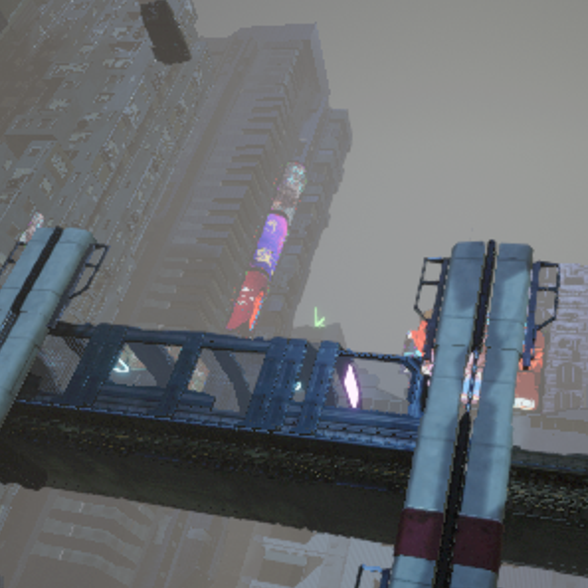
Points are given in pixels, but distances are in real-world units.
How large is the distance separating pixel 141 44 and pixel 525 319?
70757mm

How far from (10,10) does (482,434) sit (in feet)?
200

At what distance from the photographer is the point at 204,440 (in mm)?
17286

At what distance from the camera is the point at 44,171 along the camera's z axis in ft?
205

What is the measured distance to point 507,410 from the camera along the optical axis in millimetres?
14341

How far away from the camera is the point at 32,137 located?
69.3m

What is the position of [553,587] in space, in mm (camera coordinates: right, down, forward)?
(31179, 35144, 69040)

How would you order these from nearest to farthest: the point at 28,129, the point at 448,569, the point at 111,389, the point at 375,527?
the point at 448,569, the point at 375,527, the point at 111,389, the point at 28,129

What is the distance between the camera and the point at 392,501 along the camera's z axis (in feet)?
51.7

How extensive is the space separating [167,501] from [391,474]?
9.08 metres

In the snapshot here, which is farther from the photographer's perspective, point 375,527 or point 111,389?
point 111,389

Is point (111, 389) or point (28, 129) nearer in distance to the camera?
point (111, 389)

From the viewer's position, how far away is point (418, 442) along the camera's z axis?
14.4 meters

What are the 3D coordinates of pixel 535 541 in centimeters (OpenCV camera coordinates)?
(641, 657, 1550)

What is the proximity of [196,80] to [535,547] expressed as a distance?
78144 mm

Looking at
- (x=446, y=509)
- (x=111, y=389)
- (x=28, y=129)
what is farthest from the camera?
(x=28, y=129)

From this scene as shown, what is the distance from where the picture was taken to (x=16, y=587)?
6776 cm

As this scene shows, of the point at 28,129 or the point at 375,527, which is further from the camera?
the point at 28,129

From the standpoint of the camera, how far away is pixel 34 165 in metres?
61.9

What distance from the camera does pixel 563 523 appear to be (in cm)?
1415

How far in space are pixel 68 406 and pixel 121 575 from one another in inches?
2486

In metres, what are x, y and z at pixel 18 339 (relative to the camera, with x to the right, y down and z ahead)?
(-8.25, 1.58, 19.67)

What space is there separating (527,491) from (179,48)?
3572cm
